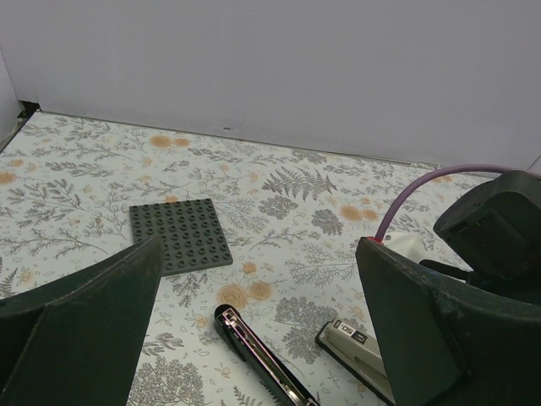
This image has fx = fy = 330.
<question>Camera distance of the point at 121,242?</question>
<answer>about 46 centimeters</answer>
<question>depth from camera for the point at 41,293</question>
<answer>about 8 centimeters</answer>
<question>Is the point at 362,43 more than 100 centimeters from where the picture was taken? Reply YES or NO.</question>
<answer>NO</answer>
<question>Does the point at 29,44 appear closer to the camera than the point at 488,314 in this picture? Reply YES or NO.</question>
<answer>NO</answer>
